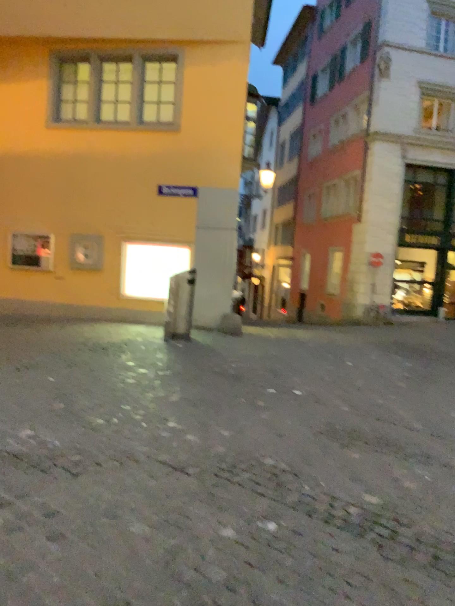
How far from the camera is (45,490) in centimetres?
277

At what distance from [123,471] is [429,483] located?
192cm

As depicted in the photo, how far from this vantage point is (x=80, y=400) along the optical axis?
447 cm

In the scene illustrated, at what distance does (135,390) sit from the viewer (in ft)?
16.0

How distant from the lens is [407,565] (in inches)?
88.6

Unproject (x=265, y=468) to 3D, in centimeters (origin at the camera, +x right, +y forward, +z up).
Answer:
(25, 323, -111)

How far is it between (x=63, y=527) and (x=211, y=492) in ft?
2.69

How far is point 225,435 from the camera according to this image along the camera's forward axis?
3811mm

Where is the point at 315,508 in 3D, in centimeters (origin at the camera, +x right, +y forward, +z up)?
(48, 272, -115)

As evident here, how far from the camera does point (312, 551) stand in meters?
2.31

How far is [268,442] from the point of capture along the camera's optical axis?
3.72 metres

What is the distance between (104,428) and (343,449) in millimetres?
1783

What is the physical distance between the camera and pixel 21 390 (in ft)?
15.2

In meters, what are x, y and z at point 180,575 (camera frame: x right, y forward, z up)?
(-0.19, 2.08, -1.15)

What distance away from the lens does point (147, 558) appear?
7.14 ft
